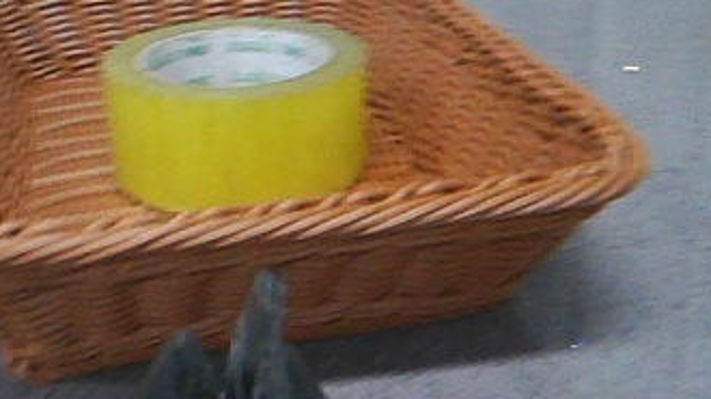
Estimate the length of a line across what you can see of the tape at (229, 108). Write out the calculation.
Real span ≈ 10.2 cm
Edges: (109, 122), (363, 100)
Span in the image = sqrt((363 - 109)^2 + (122 - 100)^2) = 255 px
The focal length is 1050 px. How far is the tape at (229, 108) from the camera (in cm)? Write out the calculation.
Distance = focal length * real span / span in the image = 1050 * 10.2 / 255 = 42.0 cm
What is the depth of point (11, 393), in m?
0.340
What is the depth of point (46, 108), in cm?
55.2
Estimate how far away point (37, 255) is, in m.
0.286
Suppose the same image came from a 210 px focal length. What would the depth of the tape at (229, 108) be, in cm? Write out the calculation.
Distance = focal length * real span / span in the image = 210 * 10.2 / 255 = 8.4 cm
